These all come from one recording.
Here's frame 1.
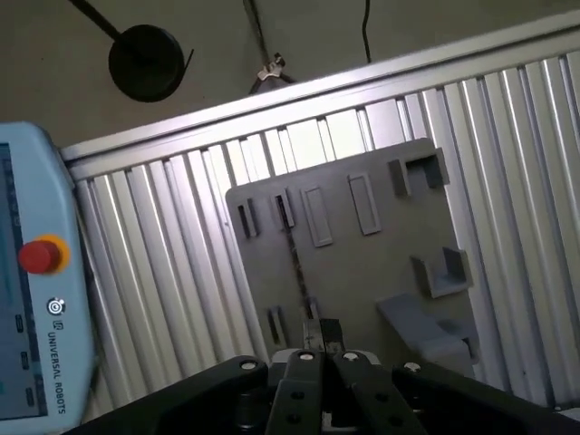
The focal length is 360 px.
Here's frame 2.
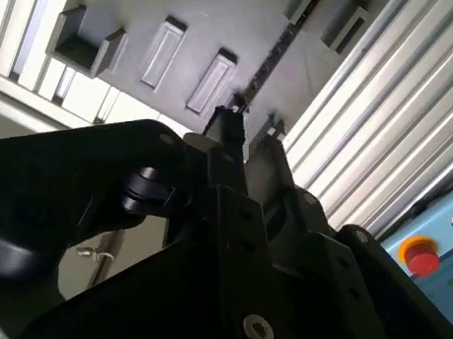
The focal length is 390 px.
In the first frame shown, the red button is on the left.
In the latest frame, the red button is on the right.
